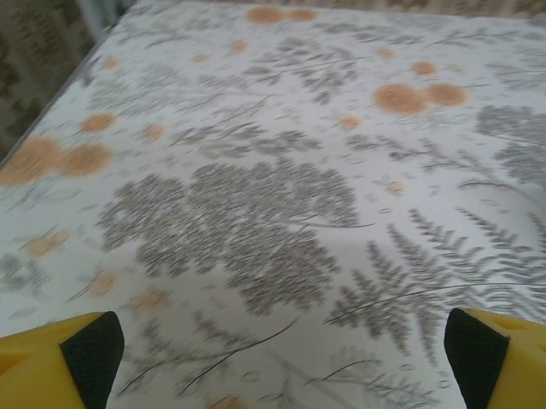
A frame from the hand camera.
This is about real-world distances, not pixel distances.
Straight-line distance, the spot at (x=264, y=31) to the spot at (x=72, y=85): 18.5 centimeters.
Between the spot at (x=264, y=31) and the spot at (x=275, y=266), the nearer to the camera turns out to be the spot at (x=275, y=266).
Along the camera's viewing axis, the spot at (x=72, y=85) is 28.0 centimeters out.
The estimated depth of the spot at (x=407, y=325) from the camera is 16.4 centimeters.
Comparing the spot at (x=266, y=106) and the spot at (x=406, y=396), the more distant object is the spot at (x=266, y=106).
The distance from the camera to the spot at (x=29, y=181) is 21.8 centimeters.
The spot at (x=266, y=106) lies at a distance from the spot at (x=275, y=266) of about 13.7 centimeters.
